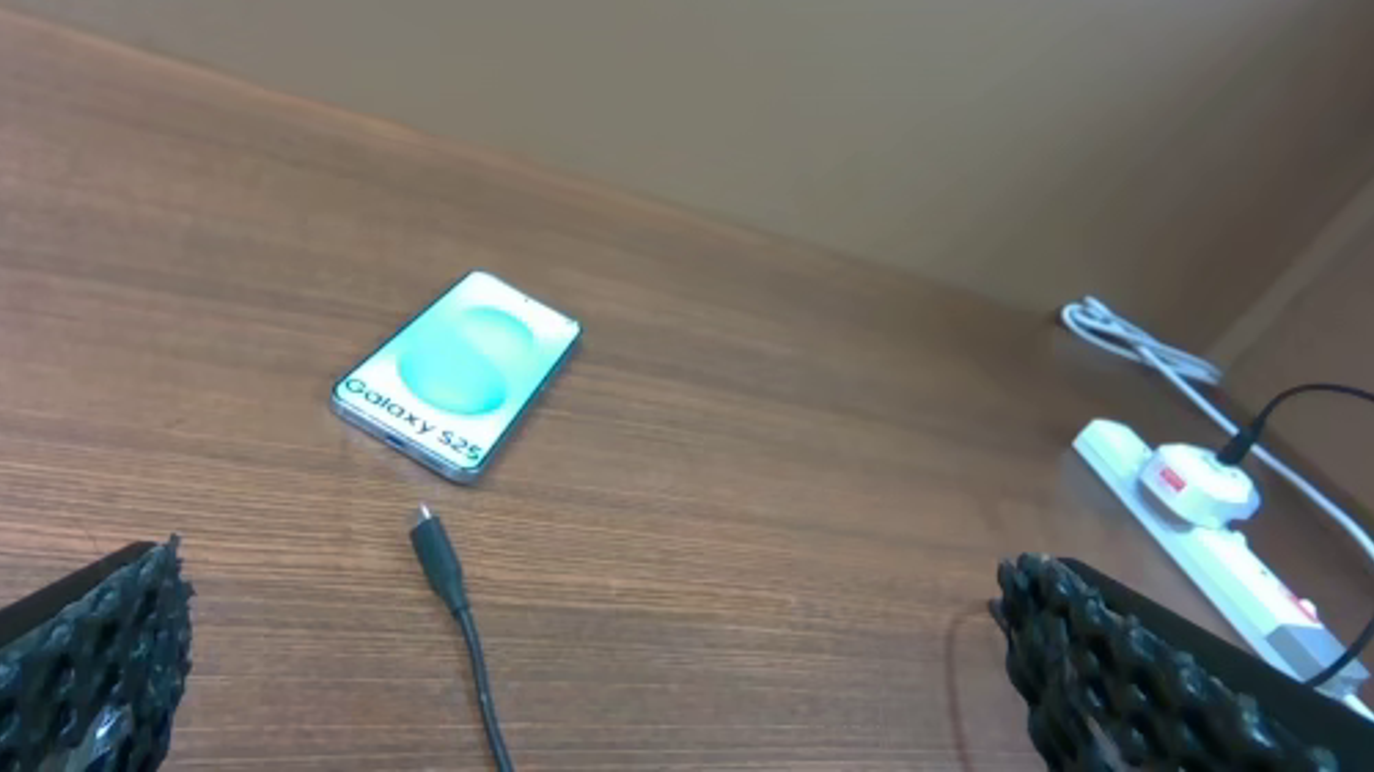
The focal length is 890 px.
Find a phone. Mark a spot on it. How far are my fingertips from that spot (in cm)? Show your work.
Where the fingertips would meet: pixel (608, 595), depth ≈ 9.5 cm
Phone: pixel (441, 391), depth ≈ 38.6 cm
Forward = object depth - fingertip depth = 38.6 - 9.5 = 29.1 cm
Right of the fingertips ≈ -7.6 cm
Down from the fingertips ≈ 1.4 cm
Distance = sqrt(forward^2 + right^2 + down^2) = sqrt(29.1^2 + (-7.6)^2 + 1.4^2) = 30.1 cm
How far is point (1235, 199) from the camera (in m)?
0.87
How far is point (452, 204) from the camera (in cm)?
54.5
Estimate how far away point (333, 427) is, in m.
0.35
